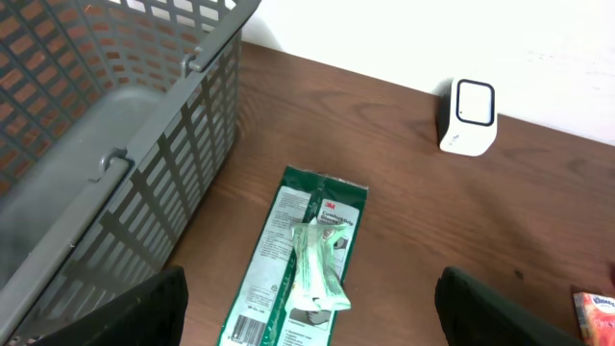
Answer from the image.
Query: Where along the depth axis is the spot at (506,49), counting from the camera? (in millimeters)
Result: 545 millimeters
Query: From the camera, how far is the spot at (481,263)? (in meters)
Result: 0.486 meters
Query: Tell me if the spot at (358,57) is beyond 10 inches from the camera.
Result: yes
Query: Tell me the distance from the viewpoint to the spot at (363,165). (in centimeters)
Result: 54.9 centimeters
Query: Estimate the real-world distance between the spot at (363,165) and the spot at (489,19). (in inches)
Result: 12.5 inches
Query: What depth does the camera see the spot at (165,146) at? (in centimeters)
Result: 25.7 centimeters
